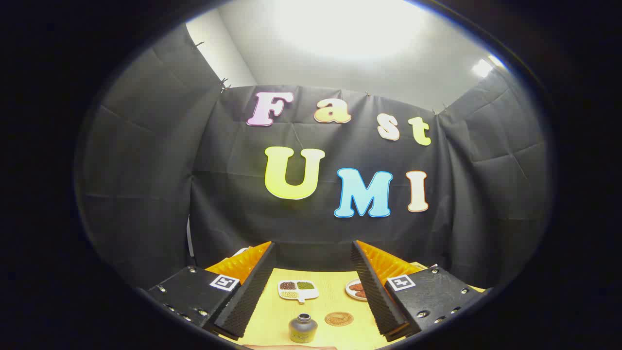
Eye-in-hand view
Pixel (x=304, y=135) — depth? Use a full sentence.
In this image, the depth of pixel (x=304, y=135) is roughly 87.4 cm.
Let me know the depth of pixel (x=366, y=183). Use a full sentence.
Pixel (x=366, y=183) has a depth from the camera of 83.7 cm.
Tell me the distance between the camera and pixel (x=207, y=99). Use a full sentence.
The picture puts pixel (x=207, y=99) at a depth of 78.9 cm.
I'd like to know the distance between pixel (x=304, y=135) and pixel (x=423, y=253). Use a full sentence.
The distance separating pixel (x=304, y=135) and pixel (x=423, y=253) is roughly 118.5 cm.
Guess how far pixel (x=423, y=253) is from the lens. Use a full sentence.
Pixel (x=423, y=253) sits 79.4 cm from the camera.
